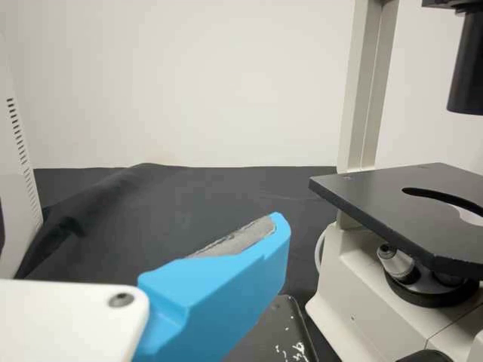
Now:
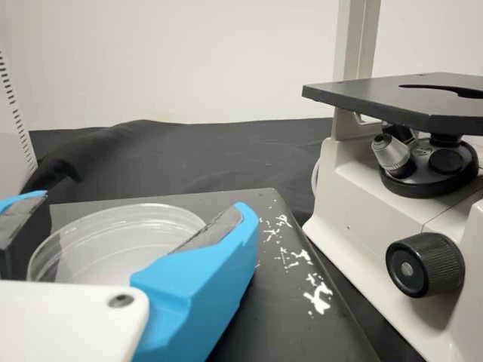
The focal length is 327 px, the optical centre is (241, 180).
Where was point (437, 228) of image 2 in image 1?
[440, 346]
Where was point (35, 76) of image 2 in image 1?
[45, 116]
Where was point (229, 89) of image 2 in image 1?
[233, 137]
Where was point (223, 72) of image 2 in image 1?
[228, 121]
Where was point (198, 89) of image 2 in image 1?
[203, 135]
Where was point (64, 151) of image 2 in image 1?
[70, 204]
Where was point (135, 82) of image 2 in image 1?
[142, 126]
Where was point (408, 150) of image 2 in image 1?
[413, 260]
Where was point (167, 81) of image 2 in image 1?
[174, 126]
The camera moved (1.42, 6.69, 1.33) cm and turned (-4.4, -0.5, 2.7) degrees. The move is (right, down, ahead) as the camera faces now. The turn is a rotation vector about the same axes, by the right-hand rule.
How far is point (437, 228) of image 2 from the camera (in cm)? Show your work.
In image 1: (440, 346)
Lens distortion: small
With the camera's turn undone = (440, 346) rotated by (4.4, 0.5, -2.7) degrees = (444, 307)
Shift in y = 307 - 228 = 79 px
Pixels from centre = 307 - 180 = 127 px
Depth = (focal length × move down - pixels from centre × move ahead) / shift = (327 × 6.69 - 127 × 1.33) / 79 = (2187.63 - 168.91) / 79 = 2018.72 / 79 = 25.6 cm
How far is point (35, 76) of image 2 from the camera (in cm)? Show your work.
In image 1: (45, 116)
Lens distortion: small
With the camera's turn undone = (45, 116) rotated by (4.4, 0.5, -2.7) degrees = (42, 99)
Shift in y = 99 - 76 = 23 px
Pixels from centre = 99 - 180 = -81 px
Depth = (focal length × move down - pixels from centre × move ahead) / shift = (327 × 6.69 - (-81) × 1.33) / 23 = (2187.63 - (-107.73)) / 23 = 2295.36 / 23 = 99.8 cm
